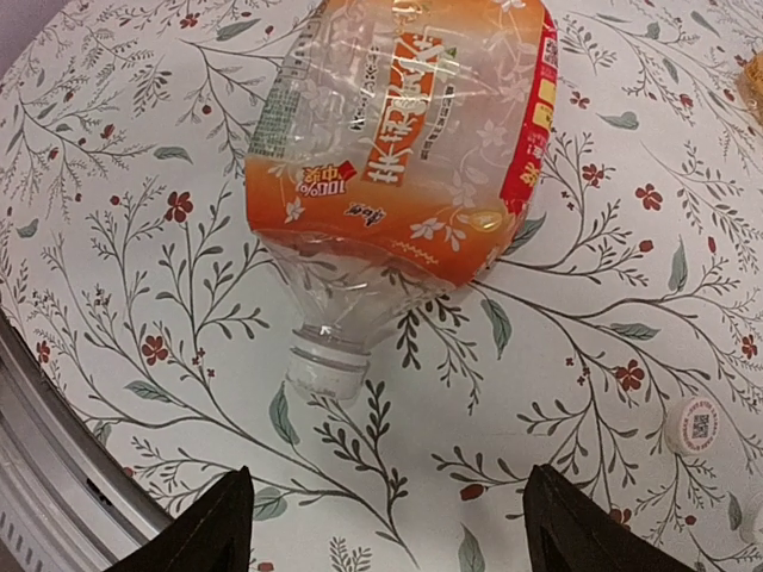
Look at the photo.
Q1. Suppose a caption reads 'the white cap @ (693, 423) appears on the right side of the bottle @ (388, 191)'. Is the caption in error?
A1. no

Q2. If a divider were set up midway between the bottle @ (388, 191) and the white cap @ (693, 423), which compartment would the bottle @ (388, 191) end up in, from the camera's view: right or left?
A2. left

